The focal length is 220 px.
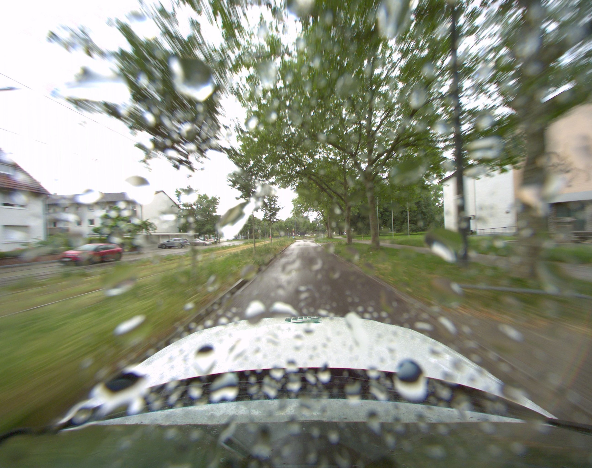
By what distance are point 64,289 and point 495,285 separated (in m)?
12.1

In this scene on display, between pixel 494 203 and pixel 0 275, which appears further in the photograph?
pixel 494 203

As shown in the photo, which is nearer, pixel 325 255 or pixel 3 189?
pixel 325 255

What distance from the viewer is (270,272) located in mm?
8891

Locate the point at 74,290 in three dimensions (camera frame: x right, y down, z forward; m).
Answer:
(-7.34, 1.84, 7.20)

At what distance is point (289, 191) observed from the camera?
2605 centimetres

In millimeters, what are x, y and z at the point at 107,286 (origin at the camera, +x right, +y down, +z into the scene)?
(-6968, 1916, 7995)

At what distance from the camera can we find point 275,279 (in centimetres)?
759

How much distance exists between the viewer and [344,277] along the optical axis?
7.54m

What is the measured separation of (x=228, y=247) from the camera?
30666 millimetres

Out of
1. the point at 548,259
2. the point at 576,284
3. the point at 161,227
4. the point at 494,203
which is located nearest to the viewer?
the point at 576,284

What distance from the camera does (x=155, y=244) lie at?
36.5 m

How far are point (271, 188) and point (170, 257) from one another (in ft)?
34.5

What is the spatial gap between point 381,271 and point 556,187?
30434 mm

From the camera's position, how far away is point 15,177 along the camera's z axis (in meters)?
19.6

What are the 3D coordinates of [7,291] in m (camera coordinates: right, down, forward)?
(-10.31, 2.04, 7.81)

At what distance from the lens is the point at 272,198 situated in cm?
1971

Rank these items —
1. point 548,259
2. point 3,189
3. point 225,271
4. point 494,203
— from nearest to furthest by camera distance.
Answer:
point 225,271 → point 548,259 → point 3,189 → point 494,203

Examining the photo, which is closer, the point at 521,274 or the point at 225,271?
the point at 521,274

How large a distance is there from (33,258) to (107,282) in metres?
14.0

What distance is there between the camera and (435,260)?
9.66m

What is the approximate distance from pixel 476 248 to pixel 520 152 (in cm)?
1006

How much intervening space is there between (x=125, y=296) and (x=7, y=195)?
82.0 ft
